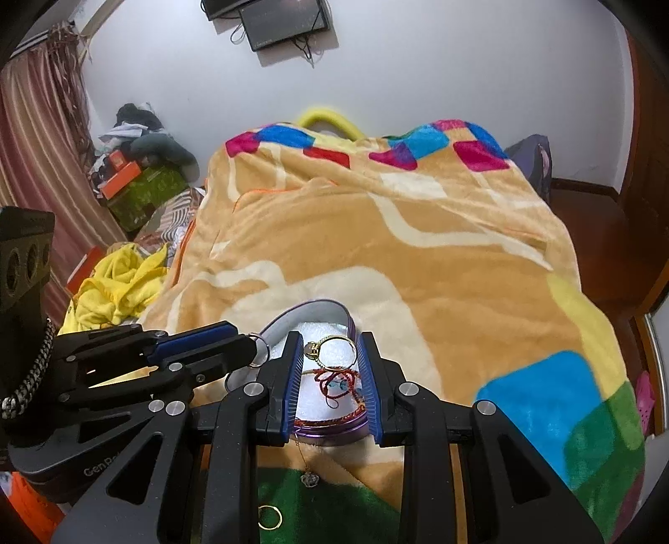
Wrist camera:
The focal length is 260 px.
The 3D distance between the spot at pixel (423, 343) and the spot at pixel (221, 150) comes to 629 mm.
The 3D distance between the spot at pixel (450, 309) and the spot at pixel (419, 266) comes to 51 mm.
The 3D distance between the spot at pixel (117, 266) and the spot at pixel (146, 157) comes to 1116 mm.
